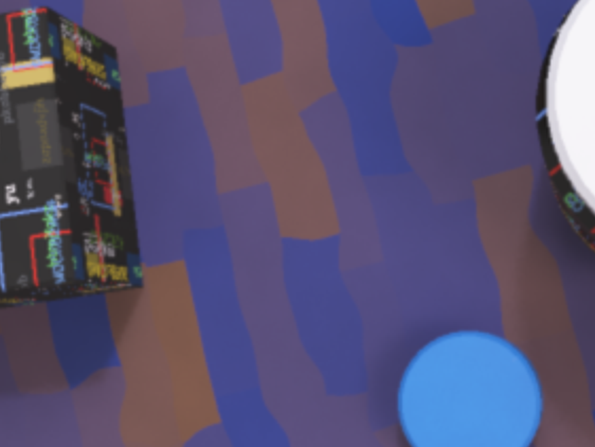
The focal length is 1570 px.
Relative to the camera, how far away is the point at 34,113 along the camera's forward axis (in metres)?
0.402

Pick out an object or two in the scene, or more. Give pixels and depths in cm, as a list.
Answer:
- cylinder (471, 403): 41.5 cm

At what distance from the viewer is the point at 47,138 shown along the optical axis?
15.79 inches

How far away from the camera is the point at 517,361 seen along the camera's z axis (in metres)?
0.414

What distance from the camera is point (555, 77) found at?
329 millimetres
